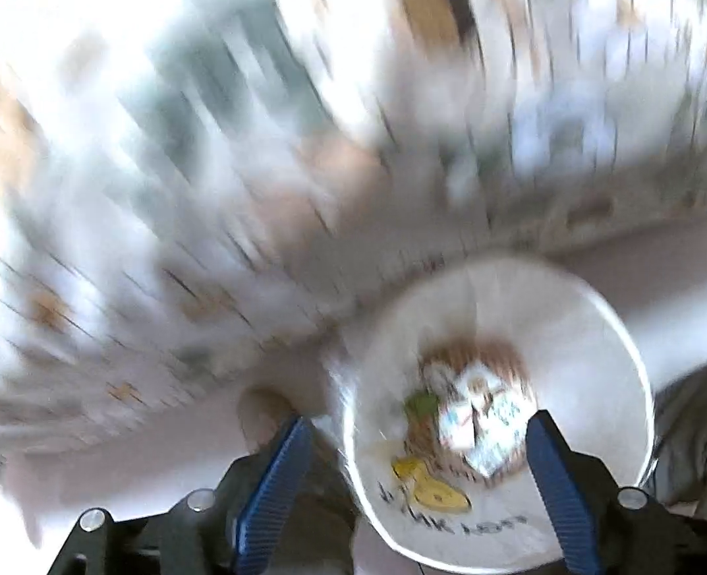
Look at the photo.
Quick check: how far is the point at (394, 66) from the patterned cloth @ (220, 145)? A rough figure will do.
Answer: 53 mm
At which pixel can you see the white bin, and how far away, in millimeters?
Answer: (576, 336), 326 mm
